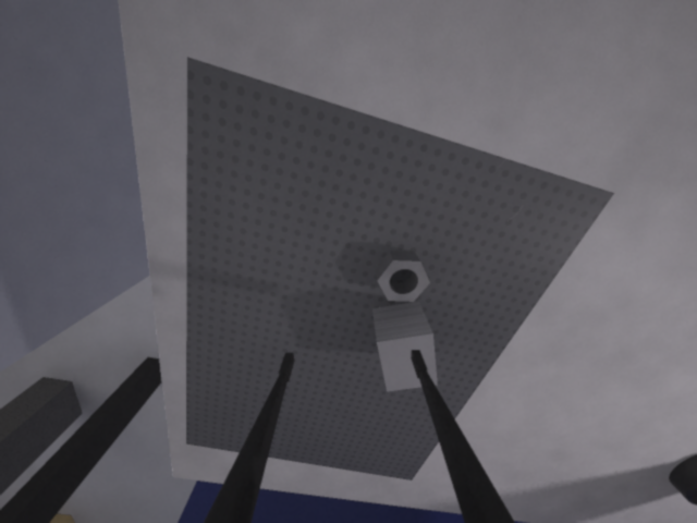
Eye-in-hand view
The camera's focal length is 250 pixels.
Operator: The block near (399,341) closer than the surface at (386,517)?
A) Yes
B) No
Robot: A) Yes
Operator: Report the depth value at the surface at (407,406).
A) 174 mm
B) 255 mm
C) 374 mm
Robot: B) 255 mm
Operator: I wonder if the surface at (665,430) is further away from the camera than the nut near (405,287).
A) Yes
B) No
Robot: A) Yes
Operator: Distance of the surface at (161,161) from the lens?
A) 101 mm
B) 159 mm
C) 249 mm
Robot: B) 159 mm
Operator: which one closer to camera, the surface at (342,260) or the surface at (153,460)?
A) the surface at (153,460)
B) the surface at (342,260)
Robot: B) the surface at (342,260)
